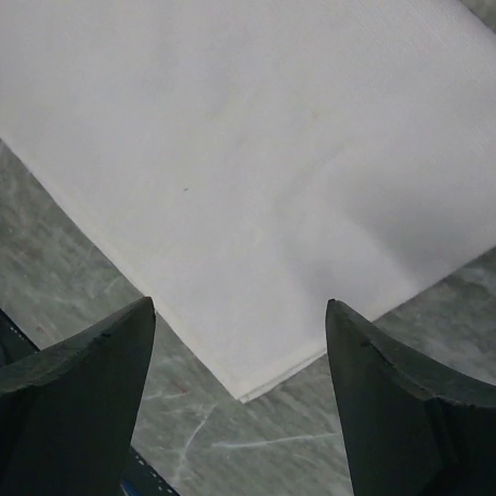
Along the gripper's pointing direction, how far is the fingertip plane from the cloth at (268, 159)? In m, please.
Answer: 0.090 m or so.
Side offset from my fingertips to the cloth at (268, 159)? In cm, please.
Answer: I'd say 1.2 cm to the right.
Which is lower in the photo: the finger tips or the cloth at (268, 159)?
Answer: In the photo, the finger tips appear lower than the cloth at (268, 159).
